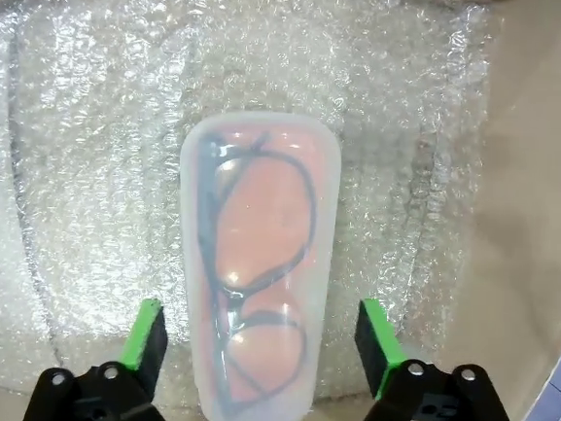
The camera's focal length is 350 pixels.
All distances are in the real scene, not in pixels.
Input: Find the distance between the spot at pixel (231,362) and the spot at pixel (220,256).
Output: 58 mm
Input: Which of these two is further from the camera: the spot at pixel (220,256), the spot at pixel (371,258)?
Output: The spot at pixel (371,258)
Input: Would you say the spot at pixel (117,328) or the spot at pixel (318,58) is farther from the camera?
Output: The spot at pixel (117,328)
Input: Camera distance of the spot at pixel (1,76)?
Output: 122 mm
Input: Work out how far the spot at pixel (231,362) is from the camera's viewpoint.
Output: 159 mm
